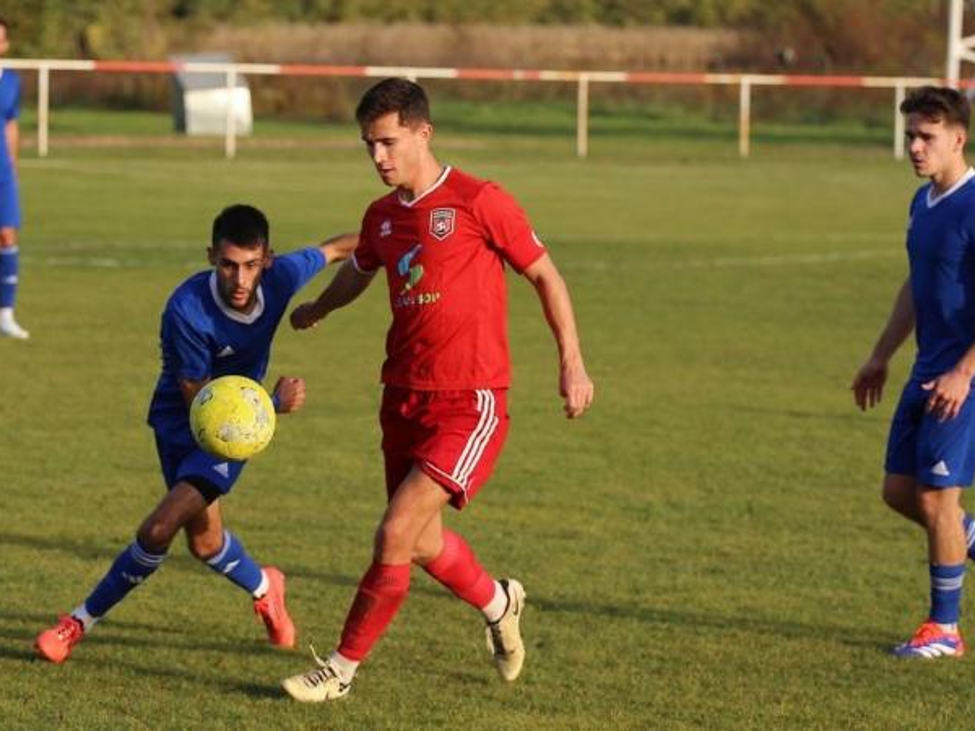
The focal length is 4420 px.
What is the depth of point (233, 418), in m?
13.672
